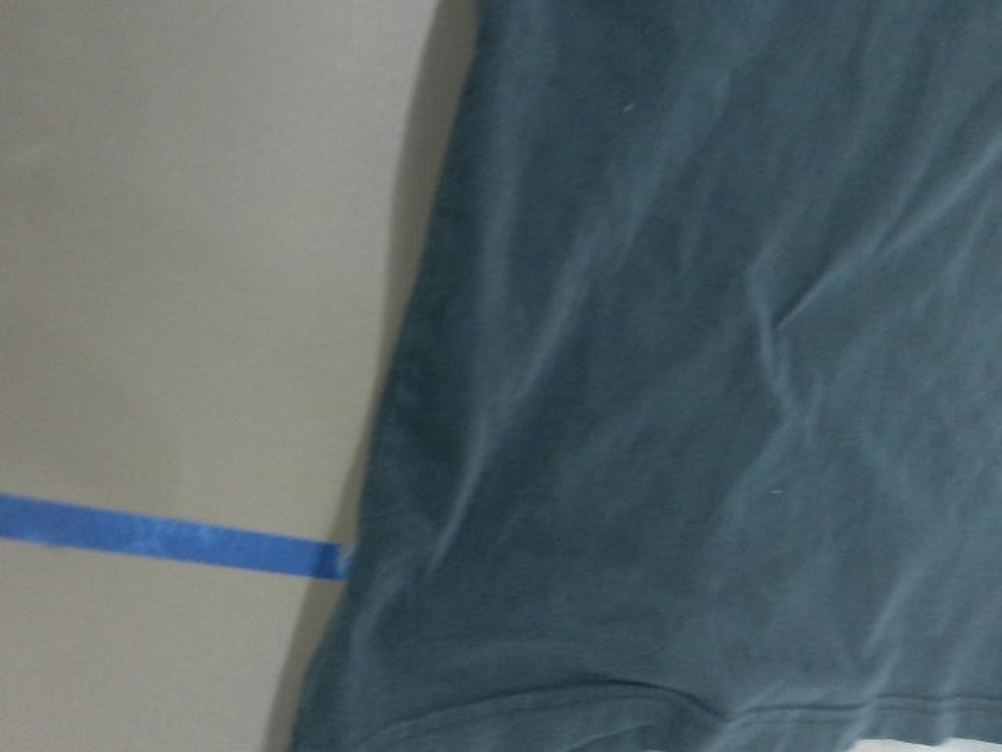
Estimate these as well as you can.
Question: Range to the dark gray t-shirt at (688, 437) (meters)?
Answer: 0.247 m

